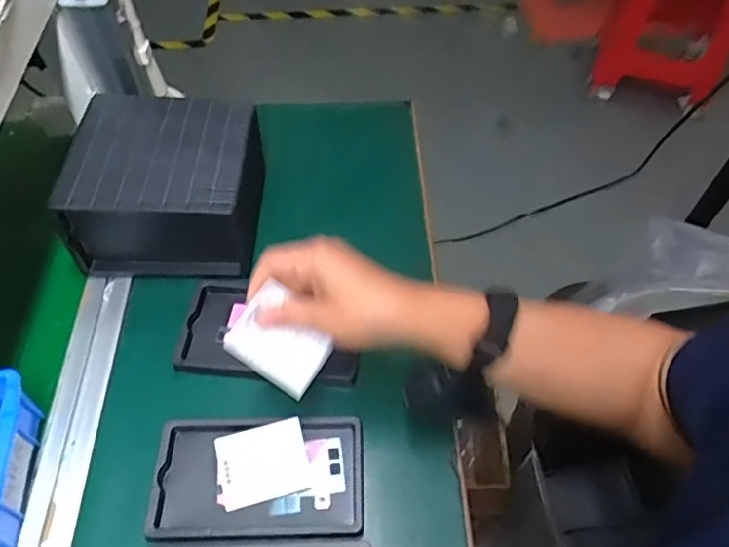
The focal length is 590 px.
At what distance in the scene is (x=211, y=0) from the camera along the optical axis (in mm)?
2168

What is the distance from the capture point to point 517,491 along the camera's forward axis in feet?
2.714

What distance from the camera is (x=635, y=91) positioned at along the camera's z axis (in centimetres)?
180.0

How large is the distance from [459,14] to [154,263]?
72.64 inches

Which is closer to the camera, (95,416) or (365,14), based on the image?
(95,416)

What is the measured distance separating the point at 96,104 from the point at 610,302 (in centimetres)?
70.5

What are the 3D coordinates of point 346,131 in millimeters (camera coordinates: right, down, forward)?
(-21, -169, 711)

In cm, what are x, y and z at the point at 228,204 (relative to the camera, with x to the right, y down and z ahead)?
(-11.6, -5.9, 50.8)

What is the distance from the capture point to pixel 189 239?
0.545 m

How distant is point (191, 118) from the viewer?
56.0 centimetres

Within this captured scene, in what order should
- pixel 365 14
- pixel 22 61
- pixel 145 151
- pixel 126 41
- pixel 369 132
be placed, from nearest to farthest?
1. pixel 22 61
2. pixel 145 151
3. pixel 126 41
4. pixel 369 132
5. pixel 365 14

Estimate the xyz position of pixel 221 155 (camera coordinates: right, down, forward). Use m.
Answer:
(-0.130, -0.107, 0.544)

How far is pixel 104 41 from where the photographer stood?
0.584 meters

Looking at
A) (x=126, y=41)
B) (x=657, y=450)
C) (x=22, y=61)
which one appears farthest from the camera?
(x=126, y=41)

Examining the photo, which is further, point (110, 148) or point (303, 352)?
point (110, 148)

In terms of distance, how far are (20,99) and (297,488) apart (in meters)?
0.535

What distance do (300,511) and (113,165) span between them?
0.337 metres

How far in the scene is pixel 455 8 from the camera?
208.2 cm

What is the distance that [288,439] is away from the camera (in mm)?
469

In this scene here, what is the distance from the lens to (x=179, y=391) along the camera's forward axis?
1.685 ft

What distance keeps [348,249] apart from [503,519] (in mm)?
598

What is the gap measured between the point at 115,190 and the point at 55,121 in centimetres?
20.8

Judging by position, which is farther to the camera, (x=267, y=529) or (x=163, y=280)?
(x=163, y=280)
